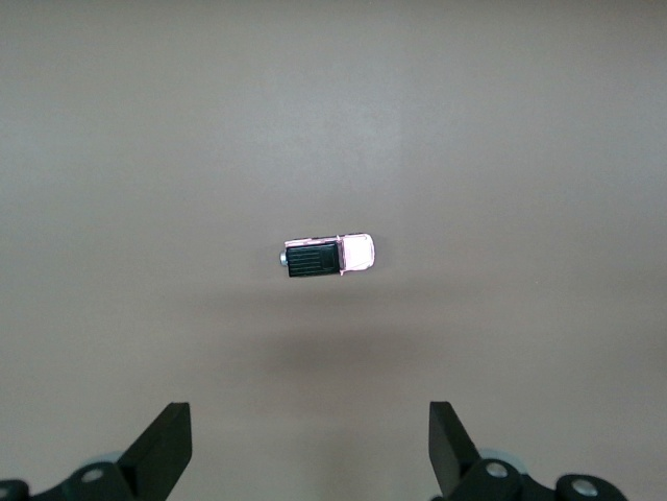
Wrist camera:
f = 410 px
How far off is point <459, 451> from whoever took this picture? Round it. 5 inches
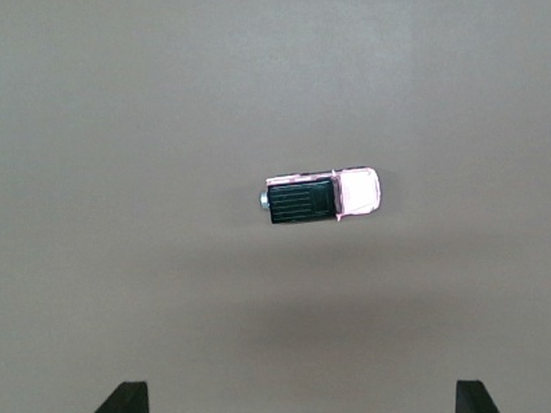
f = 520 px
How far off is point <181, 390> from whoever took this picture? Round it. 26 inches
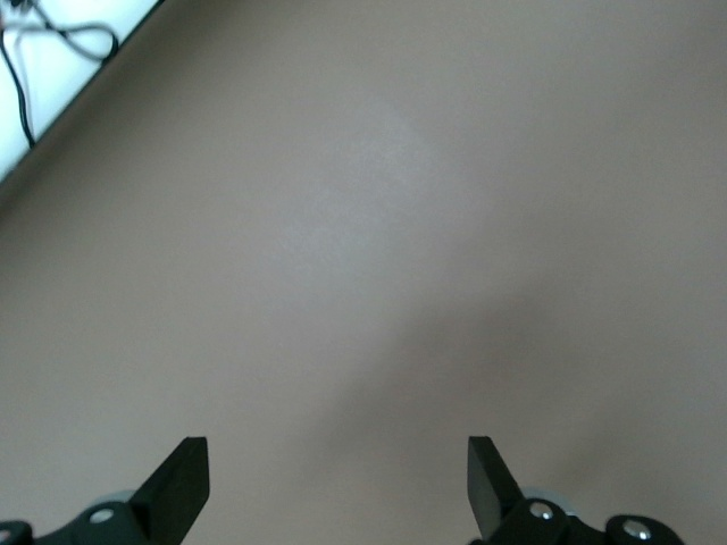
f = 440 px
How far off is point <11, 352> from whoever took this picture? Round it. 20 inches
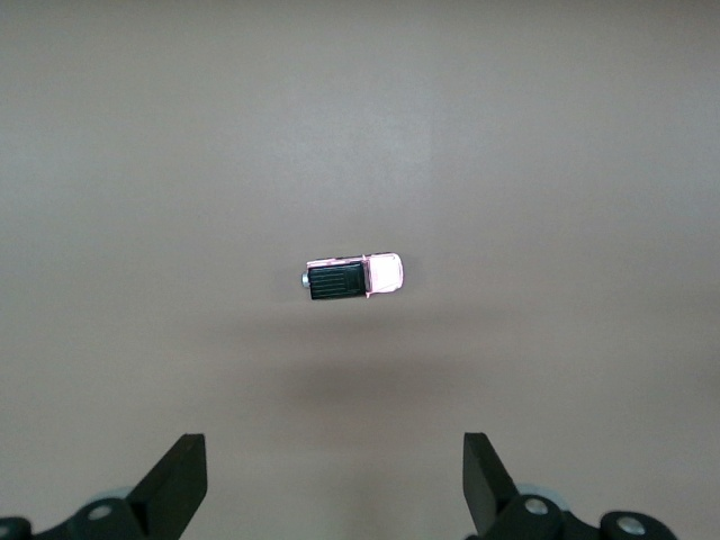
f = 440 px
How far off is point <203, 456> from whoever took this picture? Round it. 6 inches
